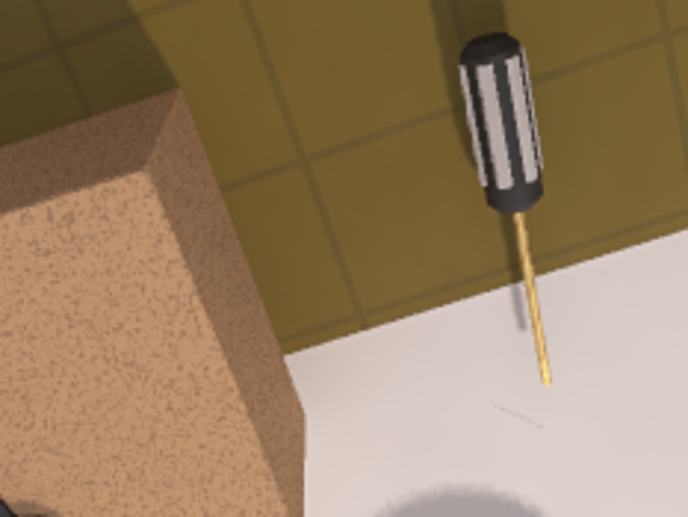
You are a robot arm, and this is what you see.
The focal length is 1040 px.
Depth estimate for the screwdriver seen at x=506, y=146, please. Tell me briefly.
Answer: Maybe 310 millimetres.
I'd like the distance from the camera to point x=494, y=305. Tell me briefly.
Answer: It's roughly 353 millimetres from the lens.
Guess how far point x=432, y=418 is from the lens. Tell me briefly.
Answer: Looks like 370 millimetres.
